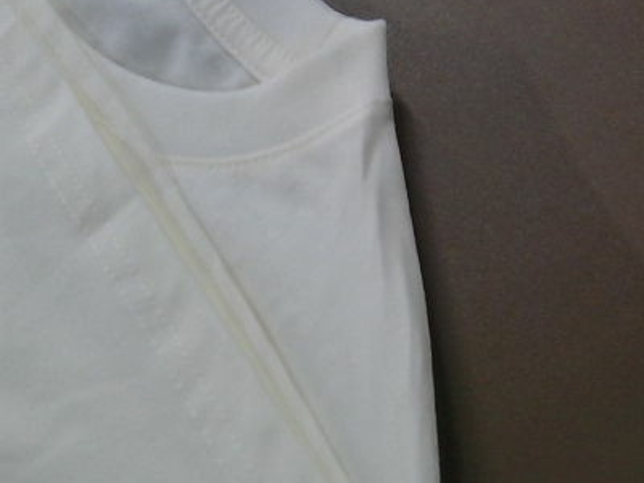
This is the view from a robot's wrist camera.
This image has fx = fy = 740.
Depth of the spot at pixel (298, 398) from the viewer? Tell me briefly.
Maybe 8.0 inches.
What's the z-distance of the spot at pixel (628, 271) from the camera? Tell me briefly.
That's 7.9 inches.
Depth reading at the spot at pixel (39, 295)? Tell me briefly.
Depth: 8.9 inches.
